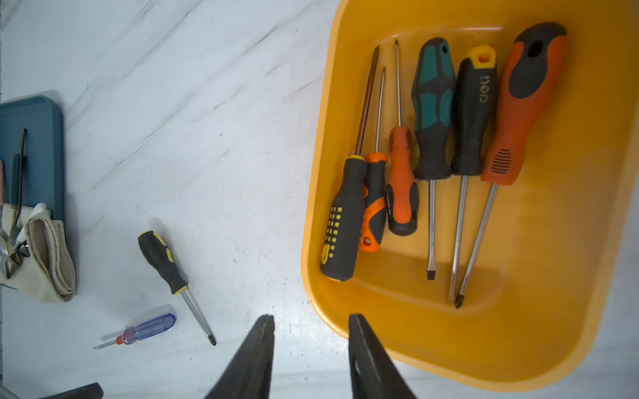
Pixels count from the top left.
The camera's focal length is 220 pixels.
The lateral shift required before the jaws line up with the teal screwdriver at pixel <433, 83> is 8.8cm right.
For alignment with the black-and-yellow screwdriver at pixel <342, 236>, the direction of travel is right.
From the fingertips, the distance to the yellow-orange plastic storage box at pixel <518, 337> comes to 14.5cm.
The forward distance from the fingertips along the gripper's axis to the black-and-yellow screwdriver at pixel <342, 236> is 7.8cm.
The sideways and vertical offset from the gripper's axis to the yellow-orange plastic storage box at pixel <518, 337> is 13.2cm right and 5.1cm down.
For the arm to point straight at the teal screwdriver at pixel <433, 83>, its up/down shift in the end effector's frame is 8.5cm up.
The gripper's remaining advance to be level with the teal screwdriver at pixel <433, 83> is 12.0cm.
